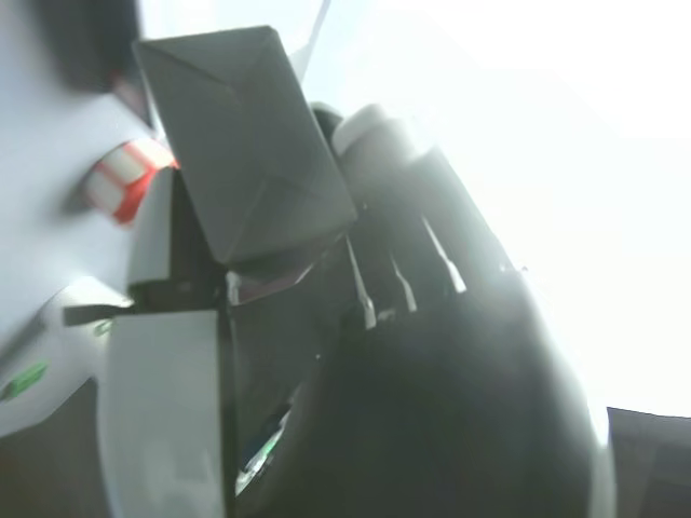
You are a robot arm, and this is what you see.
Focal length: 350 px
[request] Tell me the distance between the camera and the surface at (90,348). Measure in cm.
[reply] 33.9 cm
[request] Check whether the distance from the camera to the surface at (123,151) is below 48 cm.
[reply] yes
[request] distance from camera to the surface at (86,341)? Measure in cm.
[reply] 33.8 cm
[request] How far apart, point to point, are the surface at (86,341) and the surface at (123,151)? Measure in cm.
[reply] 20.9 cm
